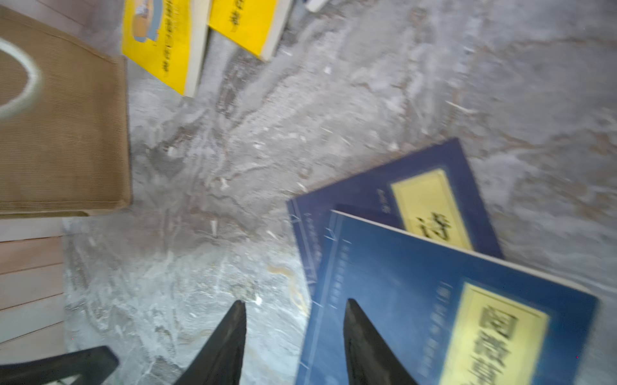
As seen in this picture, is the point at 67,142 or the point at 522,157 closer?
the point at 522,157

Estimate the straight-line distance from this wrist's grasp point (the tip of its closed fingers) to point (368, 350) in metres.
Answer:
0.037

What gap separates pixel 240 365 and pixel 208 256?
7.88 inches

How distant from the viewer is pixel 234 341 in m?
0.077

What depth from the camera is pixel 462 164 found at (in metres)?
0.138

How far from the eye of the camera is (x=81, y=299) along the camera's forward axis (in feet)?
1.546

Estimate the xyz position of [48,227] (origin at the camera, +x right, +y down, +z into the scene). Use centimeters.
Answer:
(-60.8, 8.7, 52.8)

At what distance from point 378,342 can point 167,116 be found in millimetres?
368

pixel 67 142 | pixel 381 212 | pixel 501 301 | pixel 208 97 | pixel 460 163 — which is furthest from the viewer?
pixel 67 142

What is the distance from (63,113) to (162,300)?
28.5 centimetres

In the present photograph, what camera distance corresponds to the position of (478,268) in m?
0.120

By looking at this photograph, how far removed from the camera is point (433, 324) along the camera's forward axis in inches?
5.14

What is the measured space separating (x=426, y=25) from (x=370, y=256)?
0.524 ft

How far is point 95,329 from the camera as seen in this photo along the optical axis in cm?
42.9

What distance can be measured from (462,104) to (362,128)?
0.215ft

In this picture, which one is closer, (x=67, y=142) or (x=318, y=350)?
(x=318, y=350)

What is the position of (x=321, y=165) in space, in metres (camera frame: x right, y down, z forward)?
(0.022, -0.021, 0.193)

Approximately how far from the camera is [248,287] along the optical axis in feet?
0.763

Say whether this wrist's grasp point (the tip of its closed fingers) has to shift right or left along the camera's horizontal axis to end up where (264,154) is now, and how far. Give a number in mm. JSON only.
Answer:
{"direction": "left", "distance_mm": 34}

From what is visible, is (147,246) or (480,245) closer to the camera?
(480,245)

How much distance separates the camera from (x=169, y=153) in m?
0.319

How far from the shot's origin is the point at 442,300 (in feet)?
0.421

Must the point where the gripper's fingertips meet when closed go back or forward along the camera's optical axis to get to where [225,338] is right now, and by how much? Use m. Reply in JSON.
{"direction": "back", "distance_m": 0.025}

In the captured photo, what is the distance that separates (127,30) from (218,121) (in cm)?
27.1

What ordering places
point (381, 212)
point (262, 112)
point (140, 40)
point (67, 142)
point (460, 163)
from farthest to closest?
point (140, 40), point (67, 142), point (262, 112), point (381, 212), point (460, 163)

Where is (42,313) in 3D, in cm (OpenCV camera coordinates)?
(-60.0, 27.5, 51.0)

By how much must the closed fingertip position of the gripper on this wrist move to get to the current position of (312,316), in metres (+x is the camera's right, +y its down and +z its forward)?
(0.012, 0.045, 0.078)
